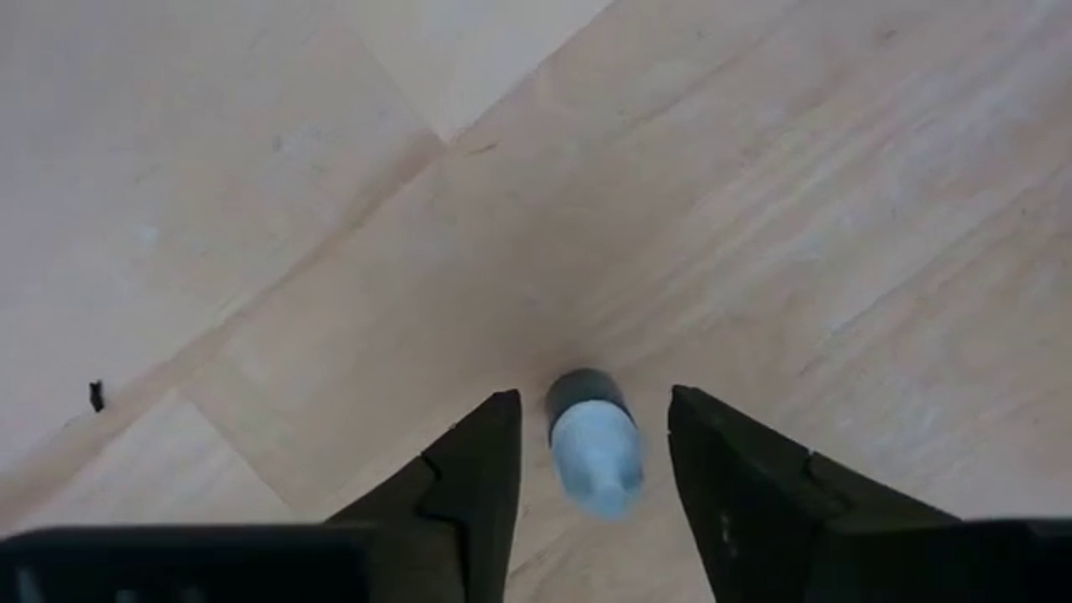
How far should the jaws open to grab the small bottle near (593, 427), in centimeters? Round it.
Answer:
About 2 cm.
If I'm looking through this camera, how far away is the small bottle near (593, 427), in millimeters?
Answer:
About 109 mm.
